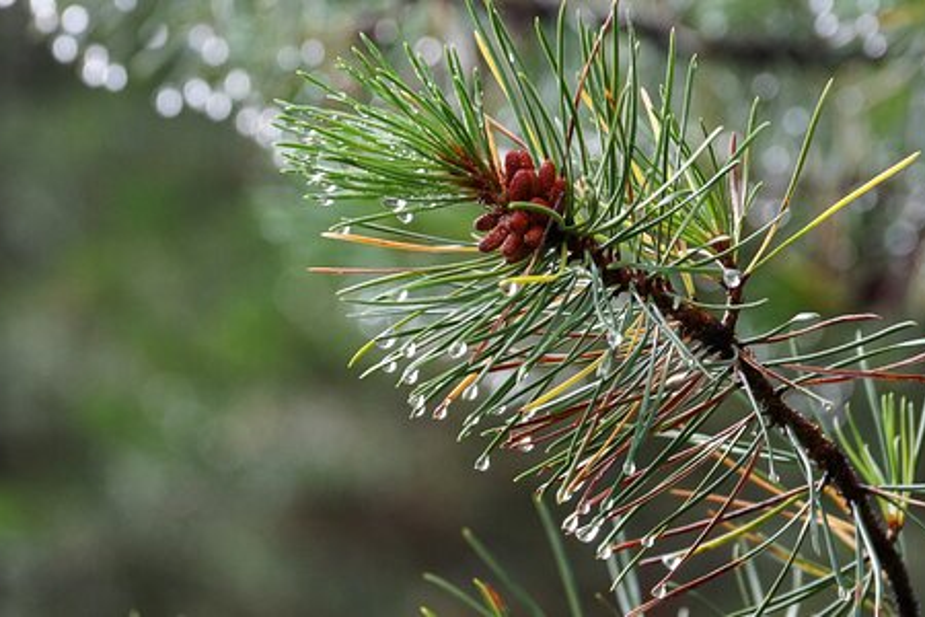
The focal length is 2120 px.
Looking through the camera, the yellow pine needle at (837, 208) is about 20 inches away.
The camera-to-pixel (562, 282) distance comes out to 21 inches.
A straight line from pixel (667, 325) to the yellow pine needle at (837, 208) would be 2 inches long.
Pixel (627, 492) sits 21 inches from the camera.
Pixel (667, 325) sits 20 inches from the camera.
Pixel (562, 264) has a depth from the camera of 20 inches.
